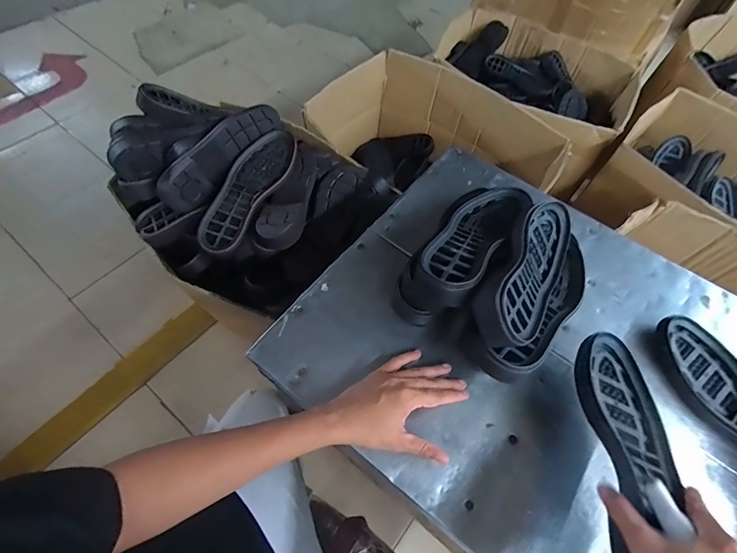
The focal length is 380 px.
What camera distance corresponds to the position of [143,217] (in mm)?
721

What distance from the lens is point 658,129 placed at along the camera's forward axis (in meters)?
1.16

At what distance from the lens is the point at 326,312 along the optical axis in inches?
19.16

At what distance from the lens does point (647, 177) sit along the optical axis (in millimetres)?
935

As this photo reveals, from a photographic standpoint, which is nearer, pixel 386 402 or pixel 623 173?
pixel 386 402

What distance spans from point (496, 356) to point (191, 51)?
211.9cm

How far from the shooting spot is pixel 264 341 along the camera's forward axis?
0.46 m

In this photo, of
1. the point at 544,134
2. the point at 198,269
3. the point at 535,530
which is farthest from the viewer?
the point at 544,134

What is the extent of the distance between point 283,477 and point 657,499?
1.367ft

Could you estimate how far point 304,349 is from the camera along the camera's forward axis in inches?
18.10

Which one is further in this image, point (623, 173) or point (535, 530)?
point (623, 173)

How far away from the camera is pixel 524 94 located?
1298 millimetres

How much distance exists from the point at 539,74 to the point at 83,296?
1695 mm

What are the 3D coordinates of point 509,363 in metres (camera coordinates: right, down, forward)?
(0.151, 0.092, 0.401)

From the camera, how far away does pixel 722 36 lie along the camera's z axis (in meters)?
1.40

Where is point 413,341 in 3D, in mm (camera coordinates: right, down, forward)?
(58, 84, 480)

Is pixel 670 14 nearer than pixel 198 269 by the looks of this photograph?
No

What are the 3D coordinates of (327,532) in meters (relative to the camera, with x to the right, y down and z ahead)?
(-0.058, 0.358, 0.526)

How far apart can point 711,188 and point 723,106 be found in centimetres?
26.5

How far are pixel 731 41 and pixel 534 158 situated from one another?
3.675ft

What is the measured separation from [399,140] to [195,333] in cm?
89.8

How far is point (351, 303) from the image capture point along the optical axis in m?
0.49

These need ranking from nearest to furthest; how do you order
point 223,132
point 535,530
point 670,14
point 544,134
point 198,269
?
point 535,530 → point 223,132 → point 198,269 → point 544,134 → point 670,14
